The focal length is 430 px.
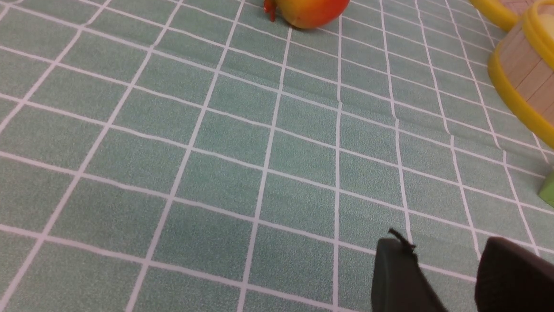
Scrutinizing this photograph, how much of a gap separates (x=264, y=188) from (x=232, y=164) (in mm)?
25

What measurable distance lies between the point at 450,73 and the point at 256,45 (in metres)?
0.209

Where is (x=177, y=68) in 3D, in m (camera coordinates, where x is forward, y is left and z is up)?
(0.311, 0.072, 0.063)

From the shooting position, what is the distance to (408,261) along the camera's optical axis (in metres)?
0.097

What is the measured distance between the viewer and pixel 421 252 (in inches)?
10.45

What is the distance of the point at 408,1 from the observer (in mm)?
536

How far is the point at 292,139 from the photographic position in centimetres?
29.8

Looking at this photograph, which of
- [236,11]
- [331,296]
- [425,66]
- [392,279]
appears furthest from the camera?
[425,66]

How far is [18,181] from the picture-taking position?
0.215 m

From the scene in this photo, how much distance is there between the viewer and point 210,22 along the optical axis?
36.7cm

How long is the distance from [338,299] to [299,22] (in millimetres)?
251

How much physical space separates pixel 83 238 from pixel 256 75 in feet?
0.600

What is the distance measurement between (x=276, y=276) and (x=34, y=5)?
25.9cm

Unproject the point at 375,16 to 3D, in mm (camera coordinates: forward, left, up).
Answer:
(478, -109, 154)

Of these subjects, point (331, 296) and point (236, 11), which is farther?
point (236, 11)

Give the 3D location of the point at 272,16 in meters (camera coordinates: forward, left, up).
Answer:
(0.395, 0.004, 0.127)

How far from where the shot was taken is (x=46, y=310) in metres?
0.179

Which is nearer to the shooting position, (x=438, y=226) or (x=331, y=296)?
(x=331, y=296)

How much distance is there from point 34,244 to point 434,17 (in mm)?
493

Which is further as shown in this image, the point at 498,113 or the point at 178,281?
the point at 498,113

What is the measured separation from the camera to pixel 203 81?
31.1cm

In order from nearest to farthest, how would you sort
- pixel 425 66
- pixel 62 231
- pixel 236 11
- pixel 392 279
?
pixel 392 279, pixel 62 231, pixel 236 11, pixel 425 66

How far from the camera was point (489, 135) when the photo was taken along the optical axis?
0.384 meters
